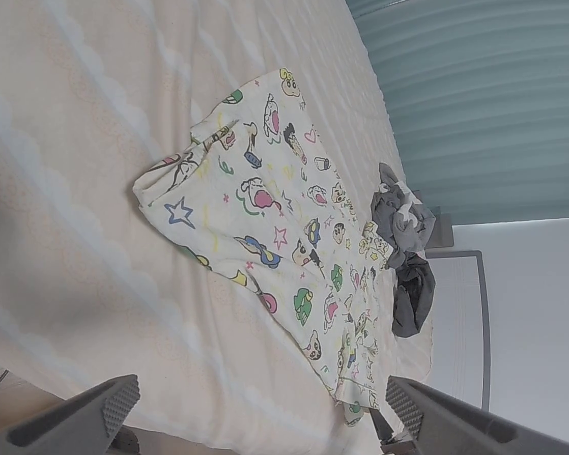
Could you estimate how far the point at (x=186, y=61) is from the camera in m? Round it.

~0.21 m

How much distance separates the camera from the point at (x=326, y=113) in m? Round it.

~0.50 m

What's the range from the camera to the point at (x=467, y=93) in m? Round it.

~1.24 m

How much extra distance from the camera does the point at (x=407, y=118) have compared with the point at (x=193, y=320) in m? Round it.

~1.31 m

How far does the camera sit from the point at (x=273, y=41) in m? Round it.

~0.36 m

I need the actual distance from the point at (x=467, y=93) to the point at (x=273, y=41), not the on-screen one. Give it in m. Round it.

~1.45 m

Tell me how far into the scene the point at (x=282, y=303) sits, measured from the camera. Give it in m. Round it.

~0.27 m

